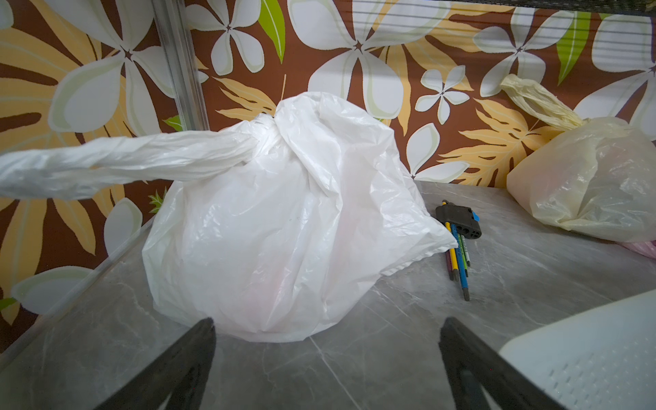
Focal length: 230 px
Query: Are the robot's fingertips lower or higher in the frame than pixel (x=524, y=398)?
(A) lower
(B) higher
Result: B
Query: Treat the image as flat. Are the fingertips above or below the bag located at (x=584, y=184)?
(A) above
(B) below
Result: B
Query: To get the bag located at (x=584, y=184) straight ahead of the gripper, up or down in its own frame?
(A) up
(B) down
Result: B
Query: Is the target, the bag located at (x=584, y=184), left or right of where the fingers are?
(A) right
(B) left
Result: A
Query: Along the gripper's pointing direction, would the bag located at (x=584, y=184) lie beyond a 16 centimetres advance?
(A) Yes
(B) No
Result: A
